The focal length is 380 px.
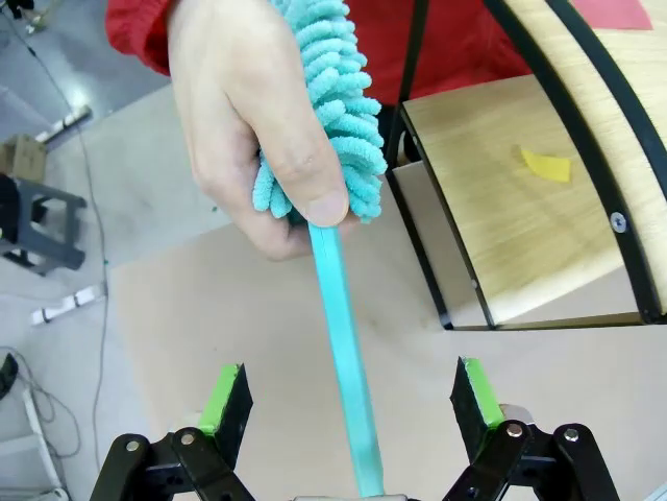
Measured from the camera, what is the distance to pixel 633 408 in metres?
0.39

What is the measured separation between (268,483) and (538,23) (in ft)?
1.62

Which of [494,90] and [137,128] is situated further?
[137,128]

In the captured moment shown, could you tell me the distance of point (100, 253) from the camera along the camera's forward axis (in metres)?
1.43

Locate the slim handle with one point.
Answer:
[342, 334]

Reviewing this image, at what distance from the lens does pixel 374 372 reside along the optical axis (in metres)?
0.42

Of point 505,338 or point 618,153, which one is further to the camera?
point 505,338

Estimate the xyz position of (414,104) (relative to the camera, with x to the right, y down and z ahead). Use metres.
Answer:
(0.066, -0.132, 0.305)

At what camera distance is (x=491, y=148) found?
0.29 m

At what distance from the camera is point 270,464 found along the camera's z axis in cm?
40.4

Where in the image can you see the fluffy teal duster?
[334, 104]

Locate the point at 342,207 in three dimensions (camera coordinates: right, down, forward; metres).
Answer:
(0.001, -0.018, 0.132)

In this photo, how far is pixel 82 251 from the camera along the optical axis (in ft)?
4.71

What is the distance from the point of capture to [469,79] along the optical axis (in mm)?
513

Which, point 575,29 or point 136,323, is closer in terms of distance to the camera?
point 575,29

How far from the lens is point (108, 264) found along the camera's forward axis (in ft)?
4.66

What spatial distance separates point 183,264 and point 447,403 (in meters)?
0.36

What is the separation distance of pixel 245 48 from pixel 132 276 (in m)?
0.43
